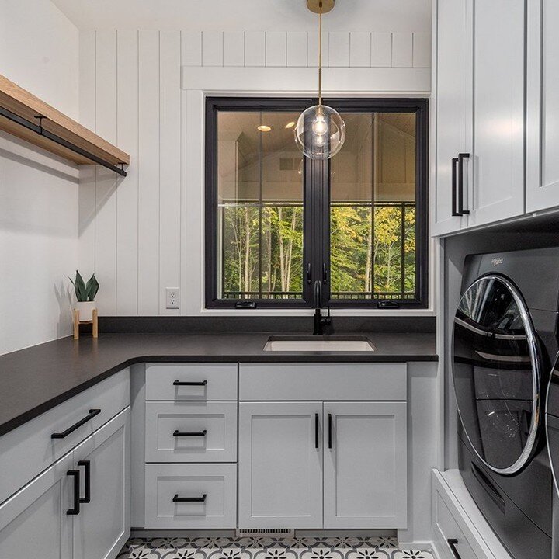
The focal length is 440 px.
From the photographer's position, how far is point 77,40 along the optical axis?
2.35 m

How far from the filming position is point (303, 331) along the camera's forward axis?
2373 mm

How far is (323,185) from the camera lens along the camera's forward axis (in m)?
2.44

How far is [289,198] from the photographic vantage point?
97.0 inches

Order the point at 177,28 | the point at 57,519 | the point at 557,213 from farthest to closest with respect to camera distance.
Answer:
the point at 177,28
the point at 57,519
the point at 557,213

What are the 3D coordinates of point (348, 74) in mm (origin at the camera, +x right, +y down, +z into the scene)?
(371, -1107, 2363)

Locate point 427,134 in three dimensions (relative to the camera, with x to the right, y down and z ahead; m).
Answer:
(0.83, -0.81, 2.45)

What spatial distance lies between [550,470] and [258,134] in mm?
2054

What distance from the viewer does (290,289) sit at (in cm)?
246

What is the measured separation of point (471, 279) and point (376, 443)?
806 millimetres

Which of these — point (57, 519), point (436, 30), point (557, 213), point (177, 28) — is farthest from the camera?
point (177, 28)

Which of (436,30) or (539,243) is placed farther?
(436,30)

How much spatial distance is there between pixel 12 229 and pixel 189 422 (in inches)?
43.7

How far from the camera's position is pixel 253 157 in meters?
2.46

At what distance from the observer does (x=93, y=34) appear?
7.75 feet

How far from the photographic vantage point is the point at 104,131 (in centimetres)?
237

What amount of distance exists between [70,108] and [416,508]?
2.54 meters

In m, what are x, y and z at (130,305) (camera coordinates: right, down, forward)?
(-0.81, 0.14, 2.38)

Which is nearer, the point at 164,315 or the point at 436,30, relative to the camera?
the point at 436,30

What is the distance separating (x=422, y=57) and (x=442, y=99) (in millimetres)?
961

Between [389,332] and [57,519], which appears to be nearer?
[57,519]

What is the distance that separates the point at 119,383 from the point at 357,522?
3.73 feet

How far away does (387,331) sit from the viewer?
2379 millimetres
